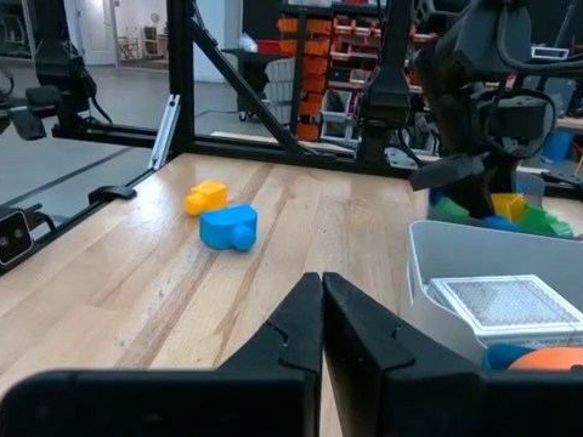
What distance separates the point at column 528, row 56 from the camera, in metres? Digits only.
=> 0.340
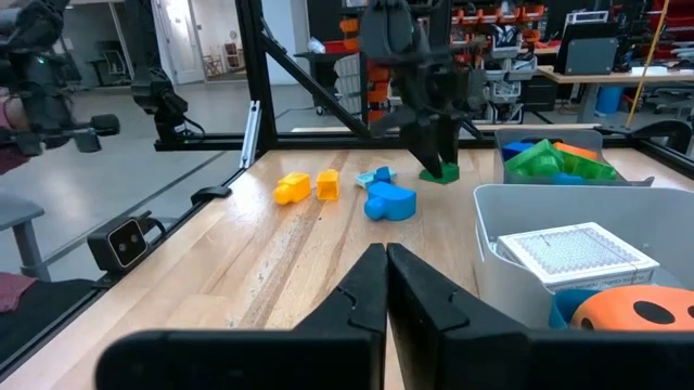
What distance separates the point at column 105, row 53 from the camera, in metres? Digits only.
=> 4.487
